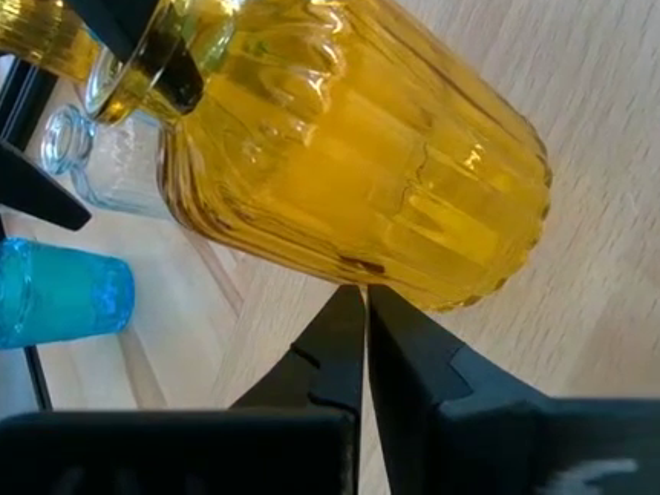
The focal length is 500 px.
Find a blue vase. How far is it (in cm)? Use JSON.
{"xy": [49, 295], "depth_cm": 30.6}
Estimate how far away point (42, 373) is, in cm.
43.1
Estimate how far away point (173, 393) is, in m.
0.31
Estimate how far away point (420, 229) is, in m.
0.11
